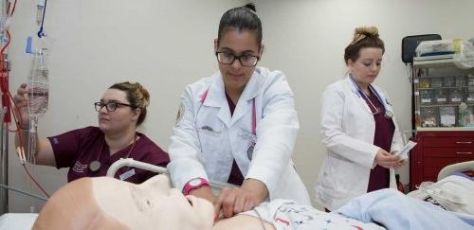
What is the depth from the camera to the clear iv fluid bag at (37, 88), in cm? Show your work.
Edges: (38, 52), (38, 117)
Real size across the view ≈ 27.7 cm
Apparent size = 117 − 52 = 65 px
Focal length ≈ 350 px
Distance = focal length × real size ÷ apparent size = 350 × 27.7 ÷ 65 = 149.2 cm
